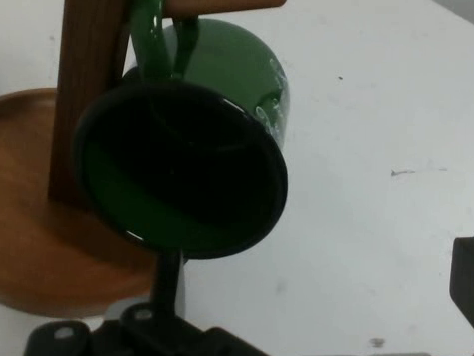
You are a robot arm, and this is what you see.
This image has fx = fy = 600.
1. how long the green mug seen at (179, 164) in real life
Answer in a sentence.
Measured end to end, the green mug seen at (179, 164) is approximately 102 millimetres.
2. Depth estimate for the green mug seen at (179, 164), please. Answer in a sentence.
The estimated depth of the green mug seen at (179, 164) from the camera is 290 millimetres.
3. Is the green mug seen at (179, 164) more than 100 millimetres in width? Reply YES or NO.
NO
